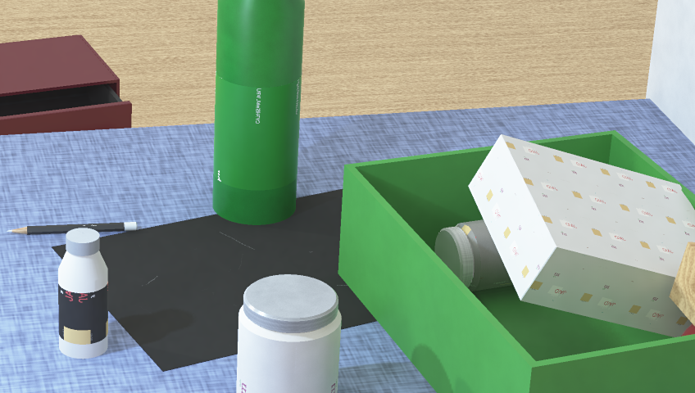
- depth at the jar at pixel (288, 336): 1.71 meters
- depth at the bottle at pixel (83, 296): 1.81 meters
- depth at the point at (440, 35): 4.96 meters
- depth at the box at pixel (586, 234): 1.78 meters
- depth at the pencil at pixel (68, 227): 2.05 meters
- depth at the point at (70, 305): 1.81 meters
- depth offset the point at (509, 16) relative to the point at (279, 115): 3.05 meters
